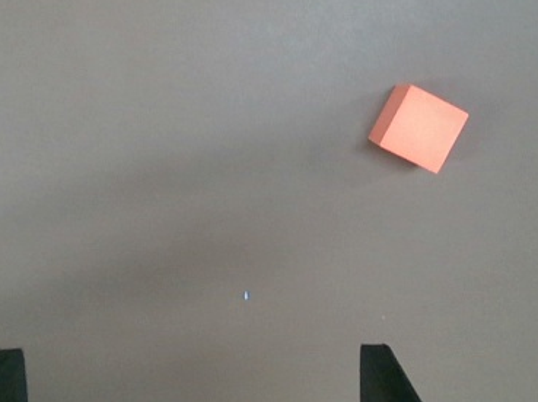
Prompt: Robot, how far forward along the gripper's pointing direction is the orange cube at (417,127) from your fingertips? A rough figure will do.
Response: around 35 centimeters

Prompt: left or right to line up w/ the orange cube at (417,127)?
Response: right

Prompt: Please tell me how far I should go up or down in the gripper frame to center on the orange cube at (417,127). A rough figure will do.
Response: 4 centimeters up

